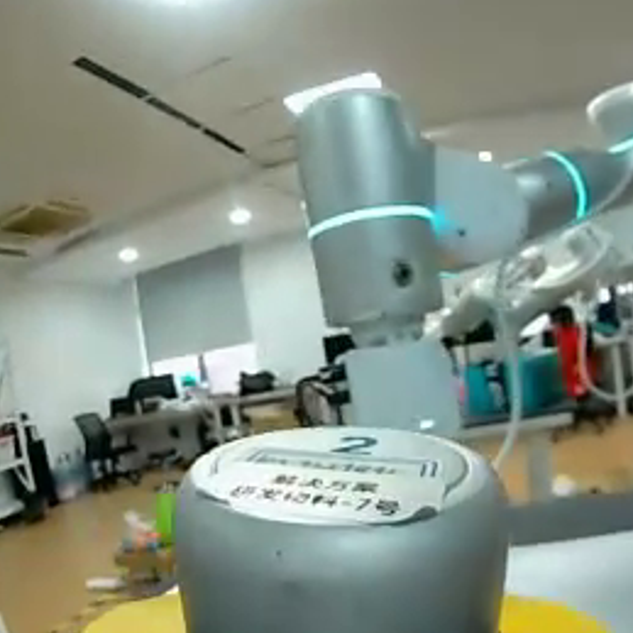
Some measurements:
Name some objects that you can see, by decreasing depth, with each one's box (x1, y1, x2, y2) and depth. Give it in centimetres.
1. black monitor: [130, 374, 178, 401]; 551.2 cm
2. black office chair: [73, 413, 142, 489]; 520.5 cm
3. white desk: [457, 408, 574, 501]; 144.8 cm

